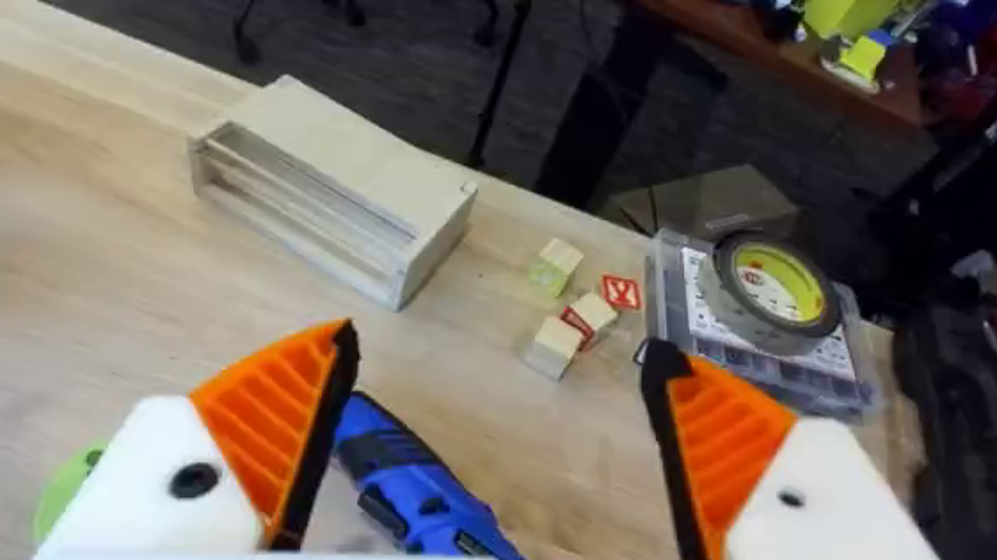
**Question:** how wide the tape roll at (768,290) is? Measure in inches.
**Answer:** about 4.2 in

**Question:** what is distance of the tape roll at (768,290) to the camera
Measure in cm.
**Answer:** about 55.5 cm

